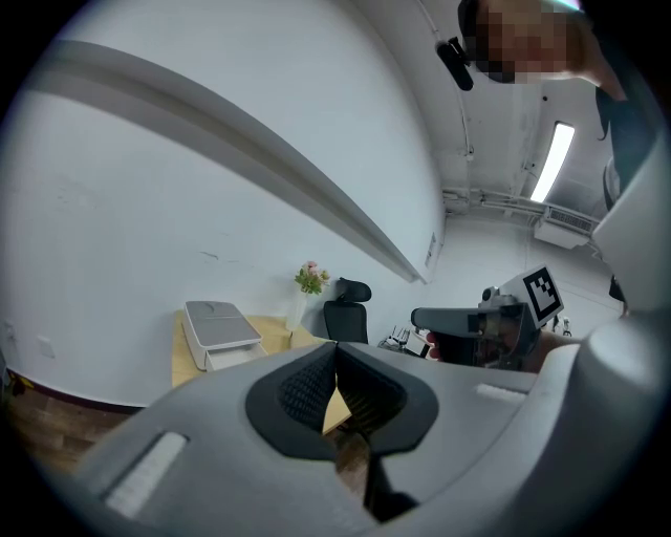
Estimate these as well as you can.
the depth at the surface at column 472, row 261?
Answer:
The surface at column 472, row 261 sits about 2.66 m away.
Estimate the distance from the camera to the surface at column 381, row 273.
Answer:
Around 1.69 m.
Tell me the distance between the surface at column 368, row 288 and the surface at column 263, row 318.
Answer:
~0.82 m
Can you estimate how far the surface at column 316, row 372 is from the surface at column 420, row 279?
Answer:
They're about 3.13 m apart.
